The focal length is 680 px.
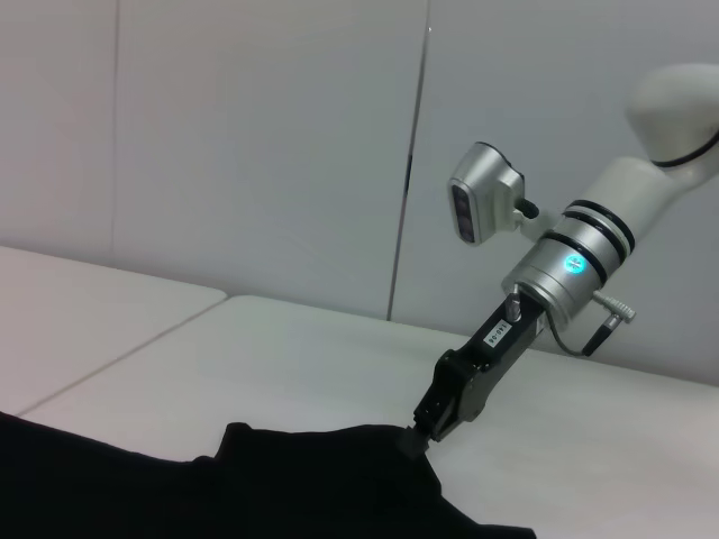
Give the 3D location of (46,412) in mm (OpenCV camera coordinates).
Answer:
(-231, 105, 523)

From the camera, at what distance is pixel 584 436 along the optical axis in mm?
591

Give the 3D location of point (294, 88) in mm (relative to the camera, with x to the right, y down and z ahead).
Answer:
(-68, -220, 812)

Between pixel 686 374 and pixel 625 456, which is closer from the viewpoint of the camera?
pixel 625 456

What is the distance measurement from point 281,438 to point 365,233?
1.239 ft

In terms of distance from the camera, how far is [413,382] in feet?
2.162

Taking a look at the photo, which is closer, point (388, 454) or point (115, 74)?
point (388, 454)

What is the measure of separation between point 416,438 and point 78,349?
1.119 ft

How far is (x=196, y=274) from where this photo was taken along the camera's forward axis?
0.901m

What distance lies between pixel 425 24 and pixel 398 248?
256 millimetres

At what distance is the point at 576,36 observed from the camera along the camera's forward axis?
0.726 meters

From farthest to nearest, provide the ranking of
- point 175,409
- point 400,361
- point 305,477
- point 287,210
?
point 287,210, point 400,361, point 175,409, point 305,477

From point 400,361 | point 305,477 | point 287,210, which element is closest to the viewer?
point 305,477

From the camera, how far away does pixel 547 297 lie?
1.531 ft

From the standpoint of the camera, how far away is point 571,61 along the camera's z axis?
733mm

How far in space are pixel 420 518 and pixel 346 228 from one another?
1.517 feet

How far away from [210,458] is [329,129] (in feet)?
1.508

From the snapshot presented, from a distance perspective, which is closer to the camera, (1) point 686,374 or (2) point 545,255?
(2) point 545,255

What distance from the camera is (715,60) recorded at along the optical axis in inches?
27.69

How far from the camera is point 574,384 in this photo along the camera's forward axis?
0.704 metres

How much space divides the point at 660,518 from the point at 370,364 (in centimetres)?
29.9

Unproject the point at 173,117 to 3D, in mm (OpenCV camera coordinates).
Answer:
(-222, -195, 857)

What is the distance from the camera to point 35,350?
0.629m
